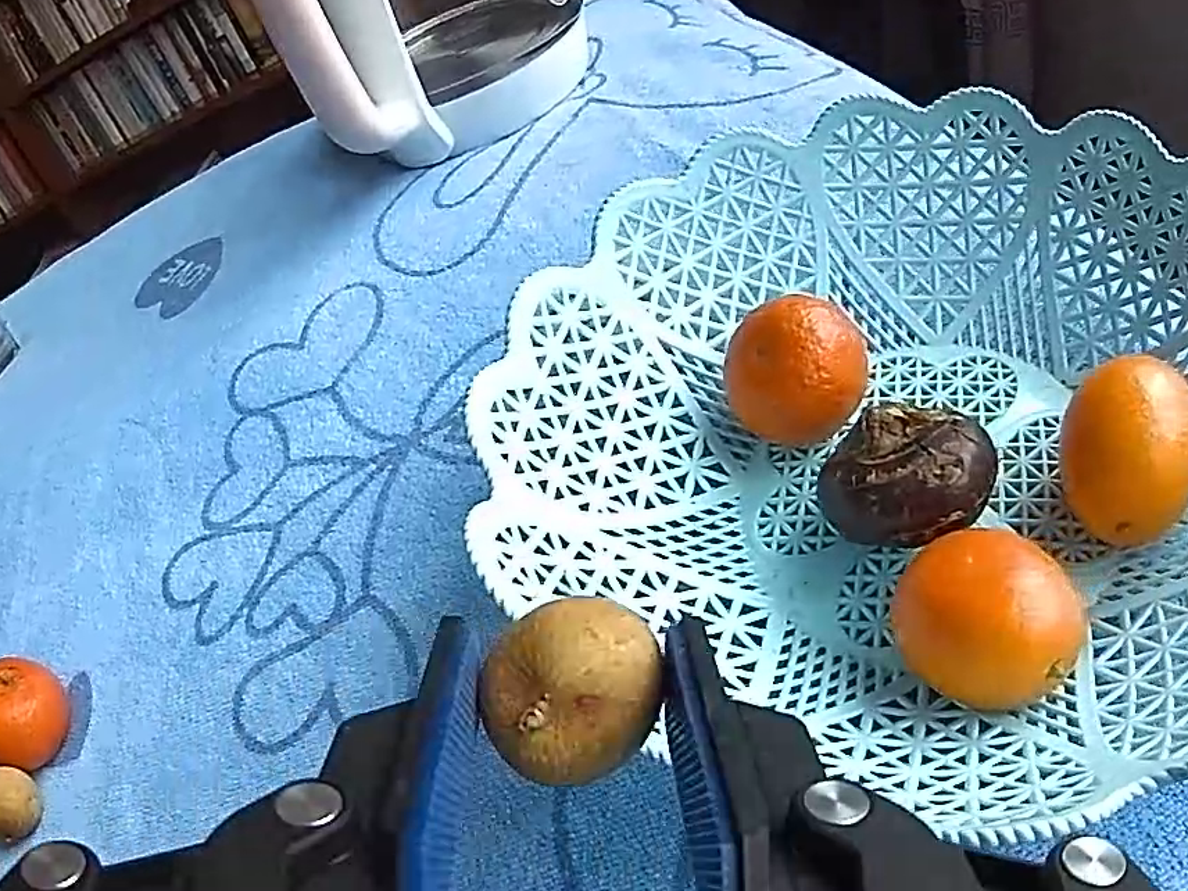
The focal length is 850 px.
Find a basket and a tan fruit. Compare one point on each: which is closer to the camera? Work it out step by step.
Basket: at (990, 188), depth ≈ 22.6 cm
Tan fruit: at (572, 690), depth ≈ 11.2 cm
Comparison: 11.2 < 22.6
Closer to the camera: tan fruit
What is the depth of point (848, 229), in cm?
24.7
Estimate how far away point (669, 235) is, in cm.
24.5
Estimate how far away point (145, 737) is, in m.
0.232
